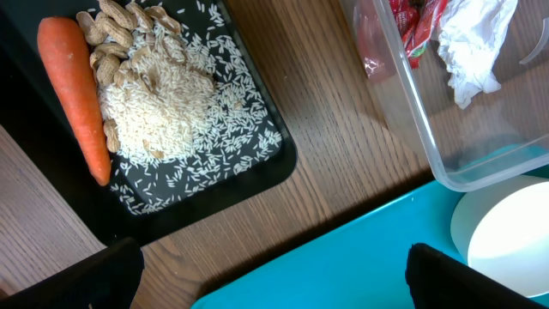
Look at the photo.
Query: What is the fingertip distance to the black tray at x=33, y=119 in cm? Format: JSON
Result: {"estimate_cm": 24.3}
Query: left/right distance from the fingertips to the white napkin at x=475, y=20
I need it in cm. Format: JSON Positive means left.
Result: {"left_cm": -14.7}
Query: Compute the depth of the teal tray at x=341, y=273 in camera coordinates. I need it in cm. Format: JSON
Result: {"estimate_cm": 30.5}
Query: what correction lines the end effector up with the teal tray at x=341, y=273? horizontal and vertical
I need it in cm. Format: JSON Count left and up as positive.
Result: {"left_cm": -7.3, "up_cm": -17.8}
